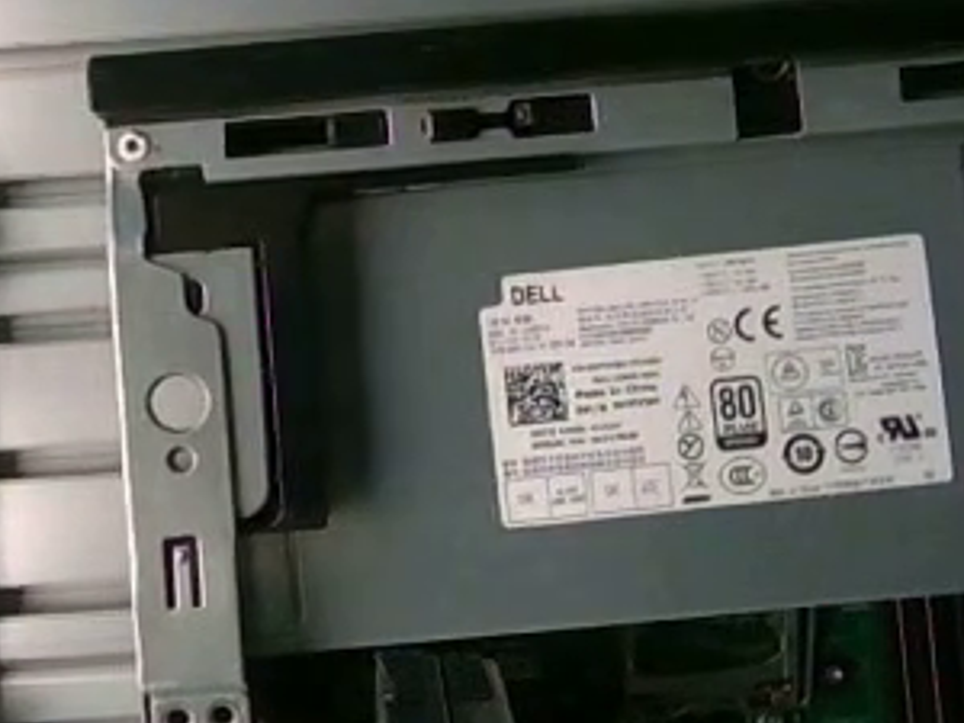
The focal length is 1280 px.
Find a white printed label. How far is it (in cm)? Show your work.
Position in the image: (759, 374)
Endpoints: (488, 405), (936, 358)
Span in the image = sqrt((936 - 488)**2 + (405 - 358)**2) = 450 px
Actual span ~ 7.7 cm
Depth = focal length * actual span / span in the image = 1280 * 7.7 / 450 = 21.9 cm
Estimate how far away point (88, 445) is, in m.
0.373
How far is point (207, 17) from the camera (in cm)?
37.9
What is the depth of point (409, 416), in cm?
21.6
